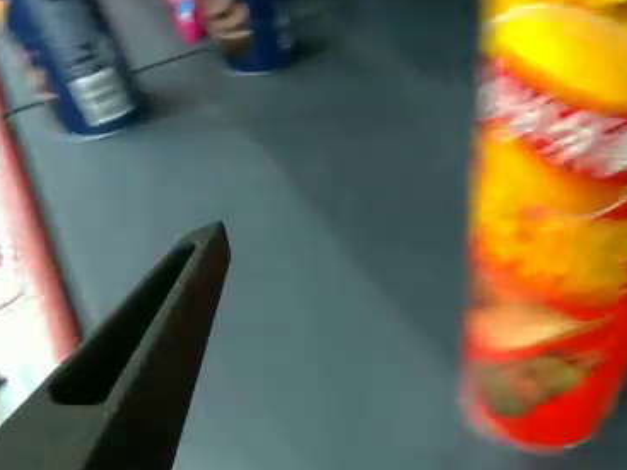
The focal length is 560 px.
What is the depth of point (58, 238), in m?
0.333
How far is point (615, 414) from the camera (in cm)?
24.9
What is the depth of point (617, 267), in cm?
15.2
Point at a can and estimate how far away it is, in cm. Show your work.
Pixel: (55, 21)
Edge pixels: (26, 54), (100, 10)
Span in the image = sqrt((100 - 26)^2 + (54 - 10)^2) = 86 px
True span: about 5.2 cm
Depth = focal length * true span / span in the image = 560 * 5.2 / 86 = 33.9 cm
